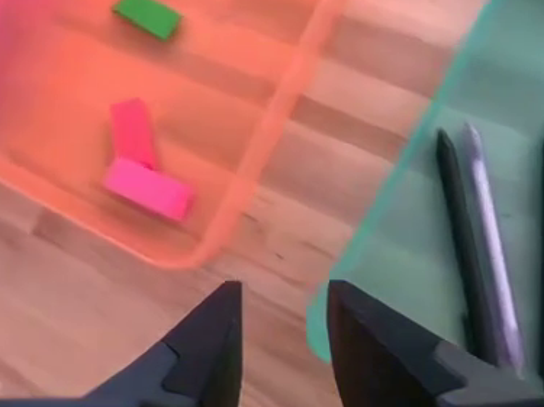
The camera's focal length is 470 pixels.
From the viewpoint of this photo, point column 171, row 16 is 303 mm away.
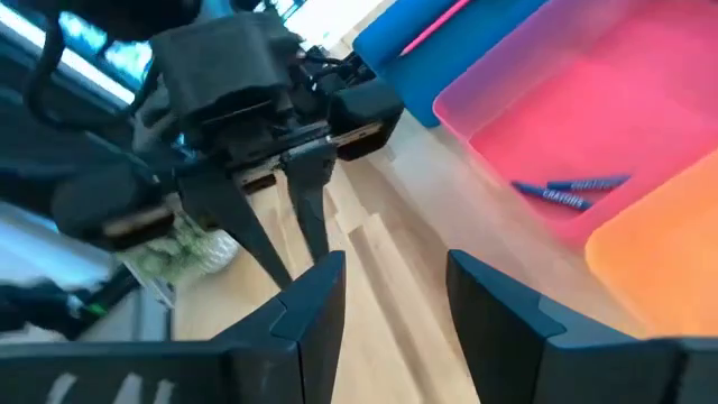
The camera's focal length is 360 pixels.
From the viewpoint of this photo, point column 185, row 305 is 548 mm away.
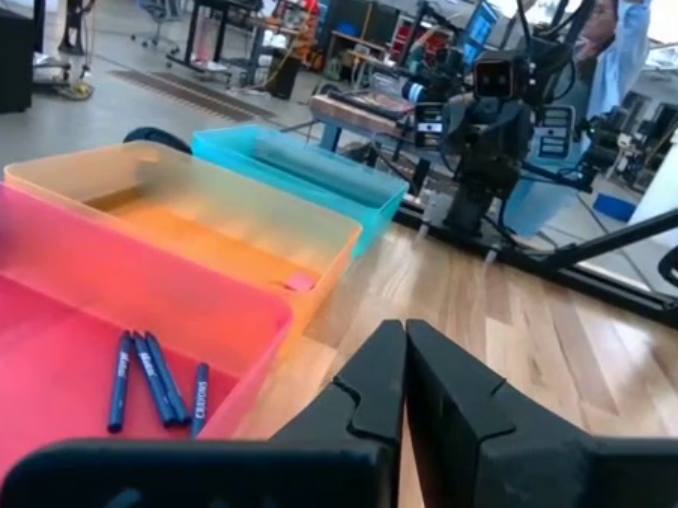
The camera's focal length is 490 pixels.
From the viewpoint of this photo, point column 674, row 84 is 4099 mm away.
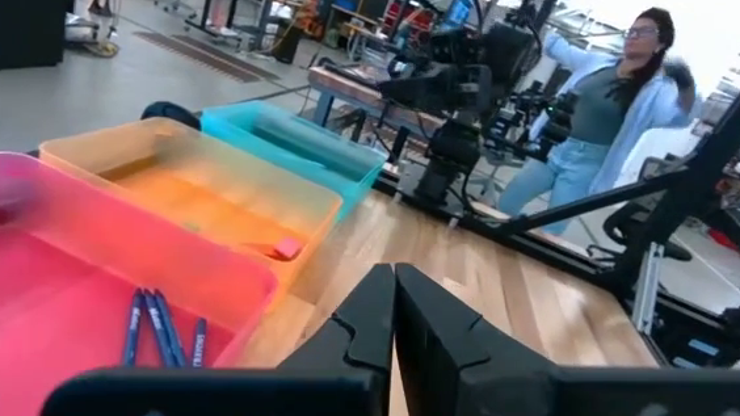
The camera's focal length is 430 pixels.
From the viewpoint of this photo, point column 219, row 49 is 4918 mm away.
